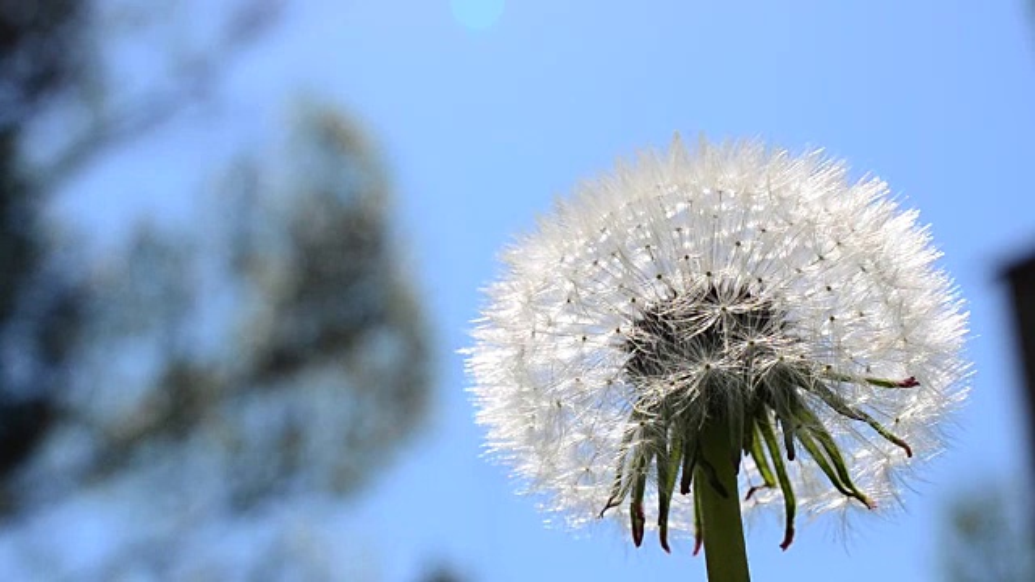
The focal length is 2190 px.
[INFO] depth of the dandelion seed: 19.1 cm
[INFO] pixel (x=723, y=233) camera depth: 19.8 cm
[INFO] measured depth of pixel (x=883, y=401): 19.8 cm
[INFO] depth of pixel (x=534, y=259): 20.7 cm
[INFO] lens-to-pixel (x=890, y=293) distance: 20.0 cm
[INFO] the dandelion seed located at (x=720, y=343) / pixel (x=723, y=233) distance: 1.2 cm
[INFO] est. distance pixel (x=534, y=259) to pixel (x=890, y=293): 3.3 cm
